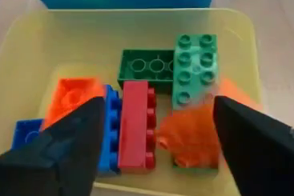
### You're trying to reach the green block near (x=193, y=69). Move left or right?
Right.

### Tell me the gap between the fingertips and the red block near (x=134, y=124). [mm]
75 mm.

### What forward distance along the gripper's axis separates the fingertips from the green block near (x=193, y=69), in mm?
78 mm.

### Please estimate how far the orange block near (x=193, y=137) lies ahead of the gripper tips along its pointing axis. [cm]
4.4 cm.

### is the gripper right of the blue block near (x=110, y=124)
Yes.

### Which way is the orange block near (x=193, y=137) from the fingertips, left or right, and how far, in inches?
1.1 in right.

